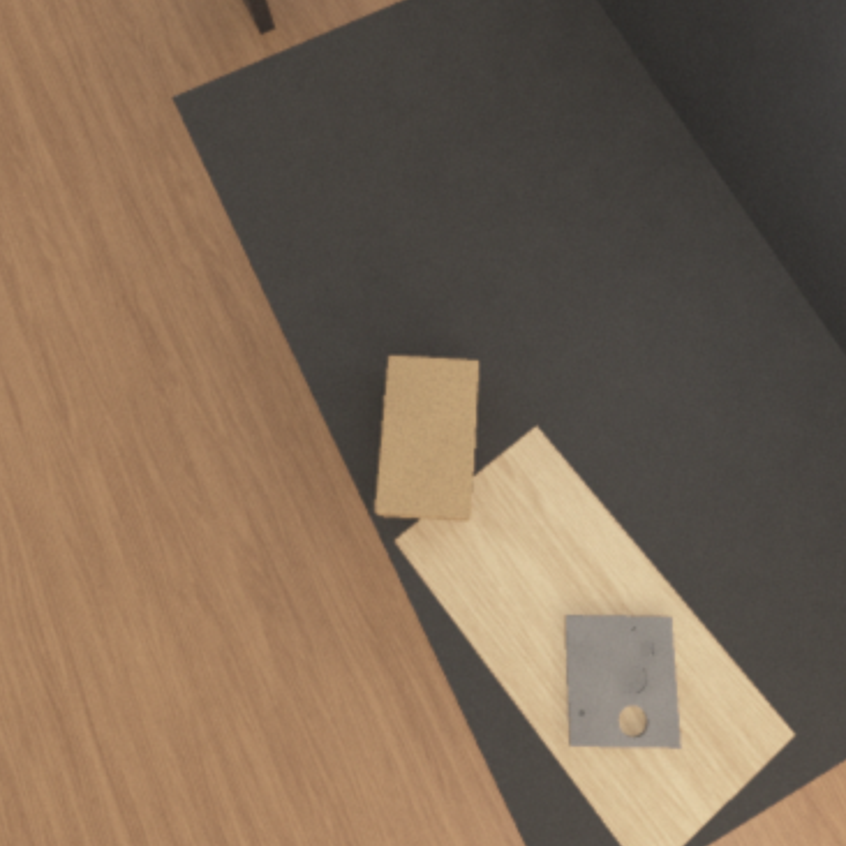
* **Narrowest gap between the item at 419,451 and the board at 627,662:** 171 mm
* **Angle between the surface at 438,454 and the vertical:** 90°
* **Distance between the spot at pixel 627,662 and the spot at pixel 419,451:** 375 mm
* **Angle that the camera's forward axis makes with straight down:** 11°
